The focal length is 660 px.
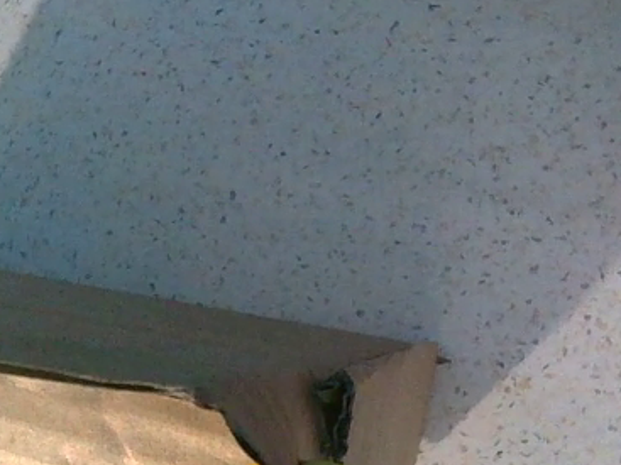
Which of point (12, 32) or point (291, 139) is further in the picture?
point (12, 32)

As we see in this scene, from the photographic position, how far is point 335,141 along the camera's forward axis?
11.57 inches

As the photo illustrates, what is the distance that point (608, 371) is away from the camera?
0.816 feet

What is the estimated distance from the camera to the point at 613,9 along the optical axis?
27.0 cm

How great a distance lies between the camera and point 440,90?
0.933 feet

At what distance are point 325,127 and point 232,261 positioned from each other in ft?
0.239

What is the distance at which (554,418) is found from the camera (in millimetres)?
251

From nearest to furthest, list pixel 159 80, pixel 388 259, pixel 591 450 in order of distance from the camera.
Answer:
pixel 591 450 → pixel 388 259 → pixel 159 80

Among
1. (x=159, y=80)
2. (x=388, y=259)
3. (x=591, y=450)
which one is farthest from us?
(x=159, y=80)

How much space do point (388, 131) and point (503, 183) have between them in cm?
5.3

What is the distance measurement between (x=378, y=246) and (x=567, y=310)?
0.258ft

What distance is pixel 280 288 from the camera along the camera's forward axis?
290 millimetres

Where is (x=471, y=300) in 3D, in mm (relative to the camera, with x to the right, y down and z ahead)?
(64, 27, 267)

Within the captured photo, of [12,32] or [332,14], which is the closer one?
[332,14]

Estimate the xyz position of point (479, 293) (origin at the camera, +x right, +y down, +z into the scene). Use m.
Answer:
(0.068, 0.024, 0.266)

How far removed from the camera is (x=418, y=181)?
281mm

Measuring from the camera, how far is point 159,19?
1.082 feet

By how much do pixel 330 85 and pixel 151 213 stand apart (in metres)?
0.103

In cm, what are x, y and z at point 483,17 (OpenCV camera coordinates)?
(7.3, -9.1, 28.4)

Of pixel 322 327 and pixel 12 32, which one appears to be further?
pixel 12 32

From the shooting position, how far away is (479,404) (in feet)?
0.852

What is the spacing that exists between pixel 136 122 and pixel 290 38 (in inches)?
3.37

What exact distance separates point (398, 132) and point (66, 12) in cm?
19.1
